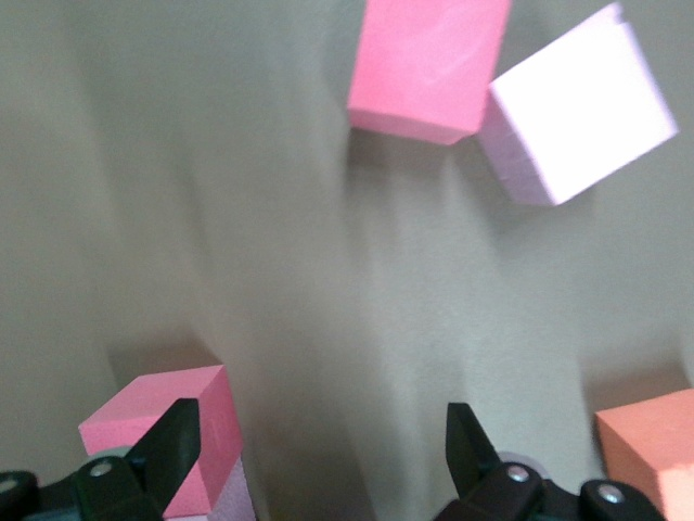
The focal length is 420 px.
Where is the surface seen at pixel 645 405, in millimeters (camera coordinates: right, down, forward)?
(185, 88, 261)

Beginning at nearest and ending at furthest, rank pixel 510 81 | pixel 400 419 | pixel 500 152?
pixel 510 81 → pixel 500 152 → pixel 400 419

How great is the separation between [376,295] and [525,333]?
0.10m

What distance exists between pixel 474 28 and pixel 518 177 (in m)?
0.07

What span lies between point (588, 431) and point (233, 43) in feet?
1.06

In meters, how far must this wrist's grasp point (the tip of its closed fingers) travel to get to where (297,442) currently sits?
0.13

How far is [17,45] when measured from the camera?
242mm

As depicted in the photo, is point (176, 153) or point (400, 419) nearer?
point (176, 153)

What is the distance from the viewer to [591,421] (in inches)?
10.59

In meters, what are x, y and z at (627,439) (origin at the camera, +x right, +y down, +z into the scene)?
(0.159, 0.100, 0.239)

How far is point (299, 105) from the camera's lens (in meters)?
0.24

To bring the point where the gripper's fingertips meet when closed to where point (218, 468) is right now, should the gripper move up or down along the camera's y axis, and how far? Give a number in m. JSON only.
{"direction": "down", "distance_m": 0.055}

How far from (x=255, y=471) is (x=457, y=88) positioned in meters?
0.26

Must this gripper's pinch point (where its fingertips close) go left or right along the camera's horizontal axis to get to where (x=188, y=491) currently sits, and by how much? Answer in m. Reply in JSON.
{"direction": "left", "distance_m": 0.076}

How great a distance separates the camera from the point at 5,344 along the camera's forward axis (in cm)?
27.4

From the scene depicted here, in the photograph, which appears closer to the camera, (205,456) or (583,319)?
(205,456)

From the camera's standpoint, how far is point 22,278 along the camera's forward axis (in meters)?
0.27

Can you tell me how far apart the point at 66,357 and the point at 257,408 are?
5.12 inches

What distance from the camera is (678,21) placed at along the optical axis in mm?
229

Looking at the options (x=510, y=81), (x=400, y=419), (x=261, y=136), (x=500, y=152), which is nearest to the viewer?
(x=510, y=81)

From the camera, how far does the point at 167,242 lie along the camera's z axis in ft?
0.85

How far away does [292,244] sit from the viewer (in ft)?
0.84

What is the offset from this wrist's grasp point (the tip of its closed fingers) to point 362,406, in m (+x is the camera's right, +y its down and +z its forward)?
(0.018, 0.030, 0.109)

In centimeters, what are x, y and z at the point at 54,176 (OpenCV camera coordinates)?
(-18.1, -5.4, 25.5)

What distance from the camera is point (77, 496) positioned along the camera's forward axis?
9.8cm

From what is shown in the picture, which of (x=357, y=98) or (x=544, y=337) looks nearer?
(x=357, y=98)

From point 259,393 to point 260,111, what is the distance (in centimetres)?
17.6
